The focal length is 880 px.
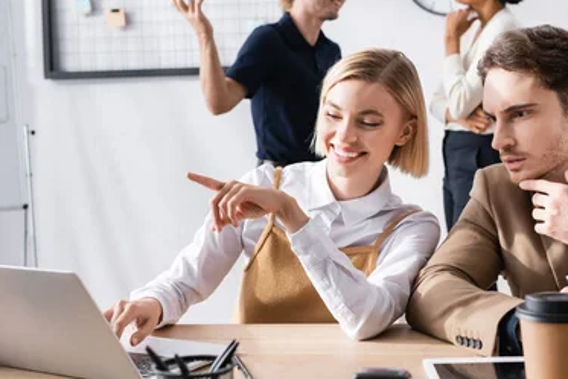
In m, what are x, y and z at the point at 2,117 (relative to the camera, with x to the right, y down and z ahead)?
(-1.04, -0.27, 3.28)

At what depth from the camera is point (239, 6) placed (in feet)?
12.3

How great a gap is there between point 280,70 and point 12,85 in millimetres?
1139

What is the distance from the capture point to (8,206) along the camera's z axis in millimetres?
3283

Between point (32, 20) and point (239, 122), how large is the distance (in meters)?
1.04

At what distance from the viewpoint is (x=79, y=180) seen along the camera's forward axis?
393cm

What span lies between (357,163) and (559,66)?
0.42 meters

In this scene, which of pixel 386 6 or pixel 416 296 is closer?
pixel 416 296

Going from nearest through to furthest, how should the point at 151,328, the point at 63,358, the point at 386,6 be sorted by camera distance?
the point at 63,358
the point at 151,328
the point at 386,6

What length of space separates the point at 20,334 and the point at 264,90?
1.73 meters

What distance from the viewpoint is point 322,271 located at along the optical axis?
1.41 meters

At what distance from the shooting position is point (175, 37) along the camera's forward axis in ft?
12.5

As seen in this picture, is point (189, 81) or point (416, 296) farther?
point (189, 81)

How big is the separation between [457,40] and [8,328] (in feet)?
6.79

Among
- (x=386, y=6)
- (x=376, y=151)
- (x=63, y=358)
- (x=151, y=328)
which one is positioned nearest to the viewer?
(x=63, y=358)

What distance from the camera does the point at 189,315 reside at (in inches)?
154

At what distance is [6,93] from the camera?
10.8 ft

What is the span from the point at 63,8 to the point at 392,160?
8.22ft

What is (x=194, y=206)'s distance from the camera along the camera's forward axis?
385 cm

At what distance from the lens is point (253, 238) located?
5.84 feet

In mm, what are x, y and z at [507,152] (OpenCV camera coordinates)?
(396, -65, 1536)

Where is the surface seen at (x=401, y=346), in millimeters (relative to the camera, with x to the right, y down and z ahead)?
(176, 235, 1316)

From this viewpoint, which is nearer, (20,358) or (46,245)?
(20,358)
